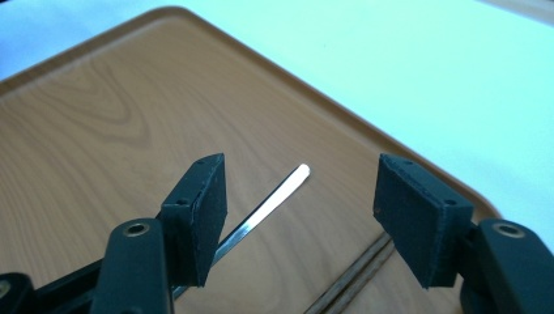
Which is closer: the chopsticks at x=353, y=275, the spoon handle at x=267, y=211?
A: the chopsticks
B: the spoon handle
A
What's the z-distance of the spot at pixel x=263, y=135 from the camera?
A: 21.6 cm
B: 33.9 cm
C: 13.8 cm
A
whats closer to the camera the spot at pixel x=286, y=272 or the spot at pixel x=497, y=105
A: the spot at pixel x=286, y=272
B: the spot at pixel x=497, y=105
A
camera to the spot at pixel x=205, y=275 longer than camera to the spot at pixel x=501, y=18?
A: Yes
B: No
B
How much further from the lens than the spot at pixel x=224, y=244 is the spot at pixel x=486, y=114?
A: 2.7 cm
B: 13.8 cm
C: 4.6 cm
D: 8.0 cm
C
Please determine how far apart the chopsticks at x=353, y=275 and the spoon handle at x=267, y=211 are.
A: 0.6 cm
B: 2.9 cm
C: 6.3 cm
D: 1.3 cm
C
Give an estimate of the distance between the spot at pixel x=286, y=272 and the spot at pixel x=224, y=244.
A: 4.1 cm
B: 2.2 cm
A
